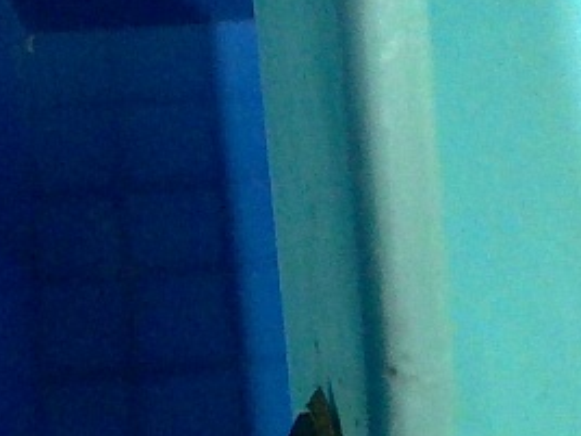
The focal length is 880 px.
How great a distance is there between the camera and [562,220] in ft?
0.519

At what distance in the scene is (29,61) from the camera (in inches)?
12.01

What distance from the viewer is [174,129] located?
303 mm

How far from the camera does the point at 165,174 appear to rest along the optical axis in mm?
299

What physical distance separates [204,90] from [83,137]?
0.045 m

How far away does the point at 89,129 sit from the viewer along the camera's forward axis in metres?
0.302

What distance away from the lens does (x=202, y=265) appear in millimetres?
293

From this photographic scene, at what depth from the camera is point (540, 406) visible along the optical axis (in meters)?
0.154

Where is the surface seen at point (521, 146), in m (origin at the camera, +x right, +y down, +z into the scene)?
(0.041, -0.013, 0.159)

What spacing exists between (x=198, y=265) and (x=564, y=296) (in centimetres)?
15.7

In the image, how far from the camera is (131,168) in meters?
0.299

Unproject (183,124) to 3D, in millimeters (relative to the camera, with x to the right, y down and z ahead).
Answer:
(-37, -32, 303)

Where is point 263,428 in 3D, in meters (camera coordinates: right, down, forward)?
(-0.009, 0.068, 0.280)

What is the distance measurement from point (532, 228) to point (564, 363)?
0.080ft

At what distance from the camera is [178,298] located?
28.9cm

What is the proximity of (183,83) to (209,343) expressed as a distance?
9.1 centimetres
